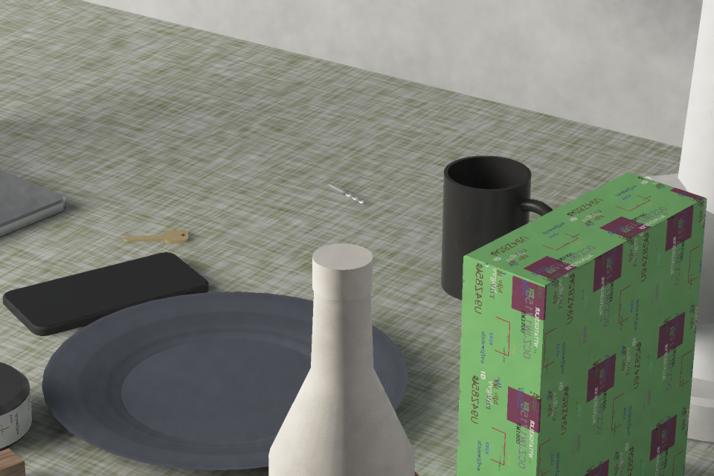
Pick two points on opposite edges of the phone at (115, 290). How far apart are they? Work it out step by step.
Real size ≈ 15.1 cm
Edge pixels: (15, 316), (195, 271)
Size in pixels = √((195 − 15)² + (316 − 271)²) = 186 px
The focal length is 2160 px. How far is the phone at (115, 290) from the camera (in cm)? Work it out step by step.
Depth = focal length × real size / size in pixels = 2160 × 15.1 / 186 = 175.4 cm
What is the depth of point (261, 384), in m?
1.561
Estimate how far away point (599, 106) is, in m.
2.005
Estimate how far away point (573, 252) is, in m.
1.264
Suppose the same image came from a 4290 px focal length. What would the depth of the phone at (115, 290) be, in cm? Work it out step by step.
Depth = focal length × real size / size in pixels = 4290 × 15.1 / 186 = 348.3 cm
